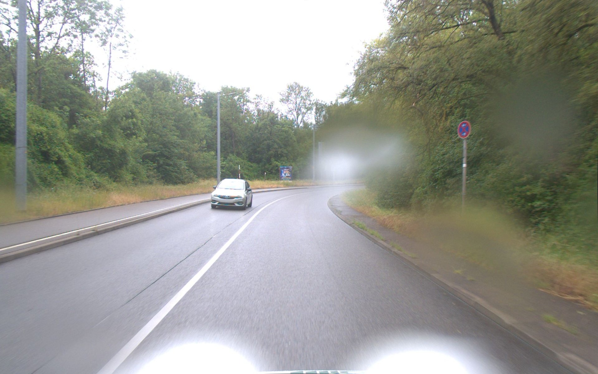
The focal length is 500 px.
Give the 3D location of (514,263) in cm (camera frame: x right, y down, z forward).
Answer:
(346, 125, 826)

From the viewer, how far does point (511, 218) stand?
14806mm

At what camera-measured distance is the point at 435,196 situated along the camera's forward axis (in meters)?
20.8

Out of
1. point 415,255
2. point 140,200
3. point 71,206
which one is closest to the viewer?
point 415,255

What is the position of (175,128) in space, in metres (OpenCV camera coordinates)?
(-10.96, -4.52, 42.94)

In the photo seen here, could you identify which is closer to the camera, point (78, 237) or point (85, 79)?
point (78, 237)

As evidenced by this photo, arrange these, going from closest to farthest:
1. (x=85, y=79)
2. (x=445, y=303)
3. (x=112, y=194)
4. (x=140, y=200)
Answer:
(x=445, y=303) → (x=112, y=194) → (x=140, y=200) → (x=85, y=79)

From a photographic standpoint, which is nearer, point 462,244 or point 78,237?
point 462,244

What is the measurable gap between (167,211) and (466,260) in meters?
14.0

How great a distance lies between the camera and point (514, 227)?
13.9 m

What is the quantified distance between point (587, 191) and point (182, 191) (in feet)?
101

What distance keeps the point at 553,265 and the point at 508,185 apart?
612 centimetres

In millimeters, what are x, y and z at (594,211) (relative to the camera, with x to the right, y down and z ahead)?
(5857, 535, 10128)

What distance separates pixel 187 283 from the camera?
7552mm

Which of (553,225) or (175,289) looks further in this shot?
(553,225)

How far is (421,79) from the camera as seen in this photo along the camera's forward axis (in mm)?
14480

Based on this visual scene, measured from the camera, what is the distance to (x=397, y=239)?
44.3ft

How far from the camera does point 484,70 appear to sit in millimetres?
12696

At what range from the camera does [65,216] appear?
17.4 m

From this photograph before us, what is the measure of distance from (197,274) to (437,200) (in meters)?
13.5

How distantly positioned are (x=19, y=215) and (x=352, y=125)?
16756 mm

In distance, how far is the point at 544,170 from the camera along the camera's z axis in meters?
12.6

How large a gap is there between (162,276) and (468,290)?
4745mm
